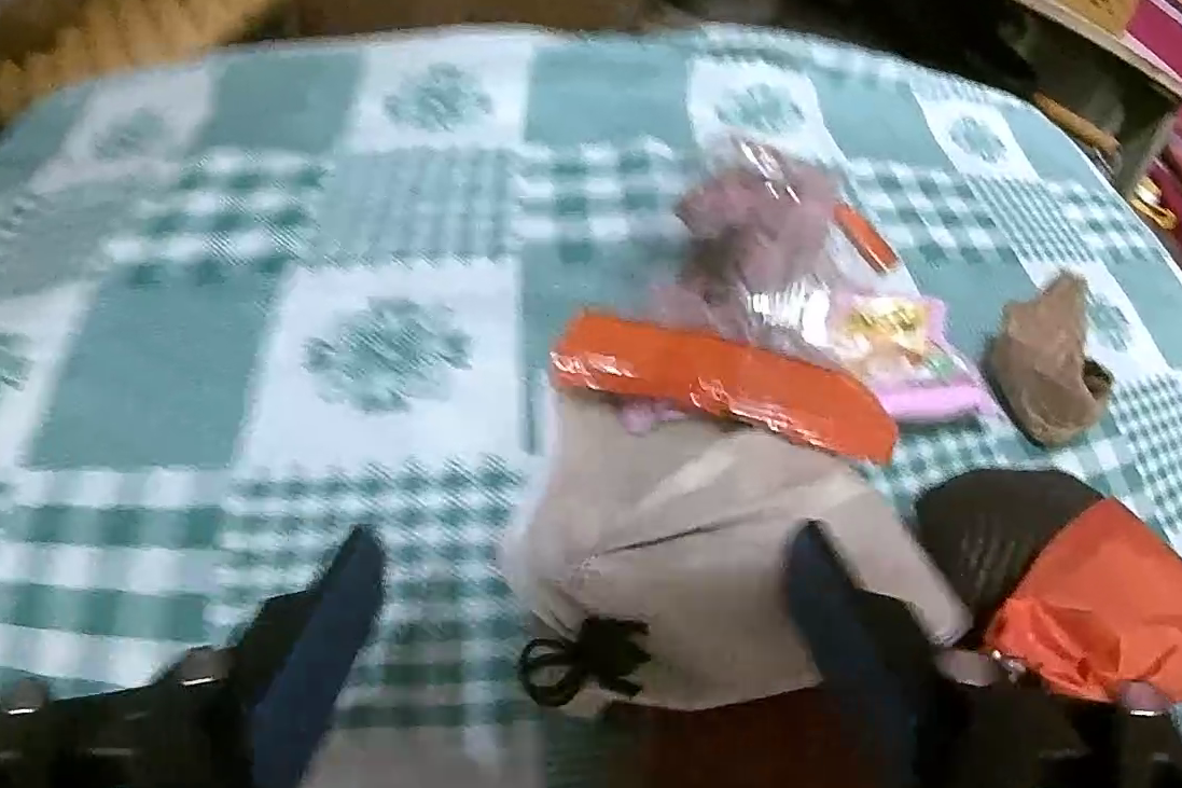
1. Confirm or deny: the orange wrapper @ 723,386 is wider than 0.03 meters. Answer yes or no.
no
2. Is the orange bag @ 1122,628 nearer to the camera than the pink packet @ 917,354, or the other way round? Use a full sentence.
Comparing the pink packet @ 917,354 and the orange bag @ 1122,628, the smaller distance from the camera belongs to the orange bag.
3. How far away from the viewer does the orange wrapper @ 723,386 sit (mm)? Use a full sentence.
Along the camera's viewing axis, the orange wrapper @ 723,386 is 153 millimeters out.
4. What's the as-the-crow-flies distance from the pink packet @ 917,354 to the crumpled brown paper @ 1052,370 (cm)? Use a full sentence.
The distance from the pink packet @ 917,354 to the crumpled brown paper @ 1052,370 is 4.9 centimeters.
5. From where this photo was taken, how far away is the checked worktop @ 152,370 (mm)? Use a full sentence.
From the lens, the checked worktop @ 152,370 is about 175 millimeters away.
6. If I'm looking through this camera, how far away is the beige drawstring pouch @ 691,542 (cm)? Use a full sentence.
The beige drawstring pouch @ 691,542 has a depth from the camera of 12.1 centimeters.
